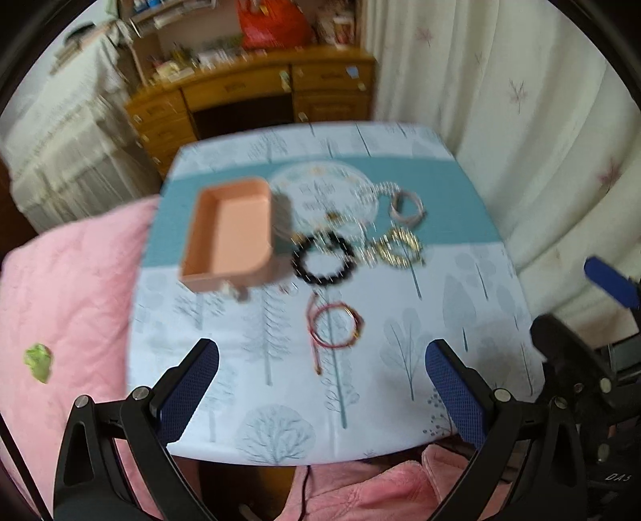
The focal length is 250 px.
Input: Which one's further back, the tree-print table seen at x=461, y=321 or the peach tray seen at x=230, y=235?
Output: the peach tray
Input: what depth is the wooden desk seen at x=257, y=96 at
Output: 0.844 m
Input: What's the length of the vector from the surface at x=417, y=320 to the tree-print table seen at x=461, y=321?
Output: 0.071 m
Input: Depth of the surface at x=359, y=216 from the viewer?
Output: 0.390 m
